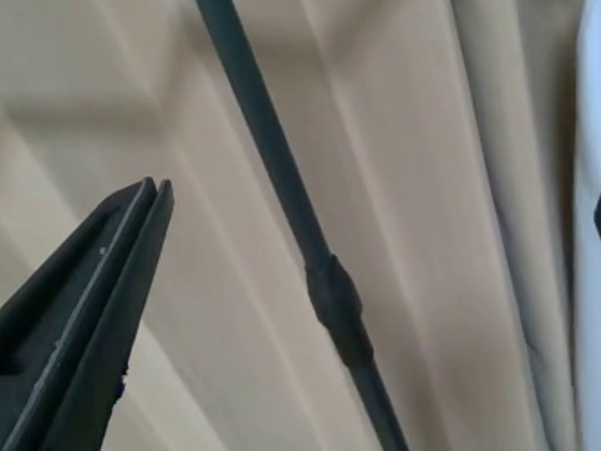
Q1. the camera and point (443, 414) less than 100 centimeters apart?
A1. Yes.

